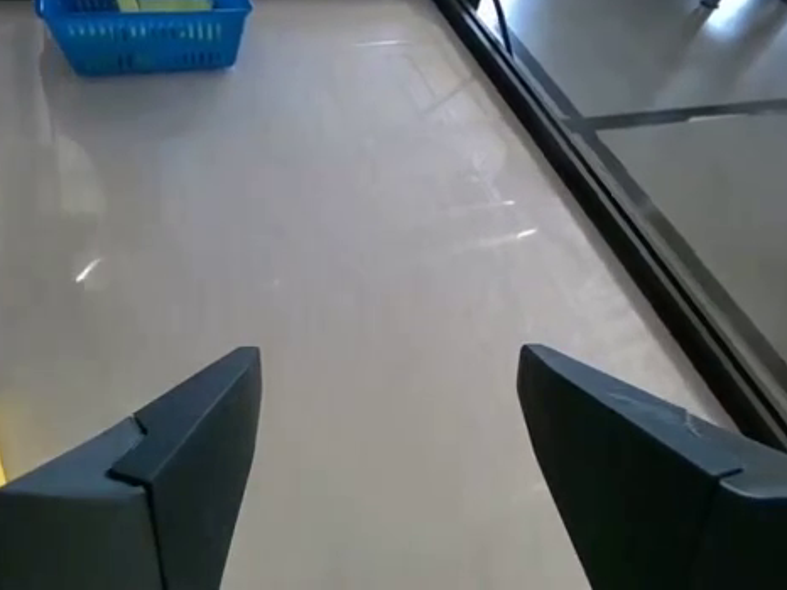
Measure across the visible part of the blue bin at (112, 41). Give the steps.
True size: about 13.7 cm
Opposite edges: (49, 28), (242, 28)
Apparent size = 242 - 49 = 193 px
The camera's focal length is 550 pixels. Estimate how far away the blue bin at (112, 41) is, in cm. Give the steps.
Depth = focal length * true size / apparent size = 550 * 13.7 / 193 = 39.0 cm
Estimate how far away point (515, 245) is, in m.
0.39
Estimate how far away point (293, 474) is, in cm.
27.8
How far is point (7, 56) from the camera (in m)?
0.43
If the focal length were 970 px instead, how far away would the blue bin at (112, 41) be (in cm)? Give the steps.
Depth = focal length * true size / apparent size = 970 * 13.7 / 193 = 68.9 cm
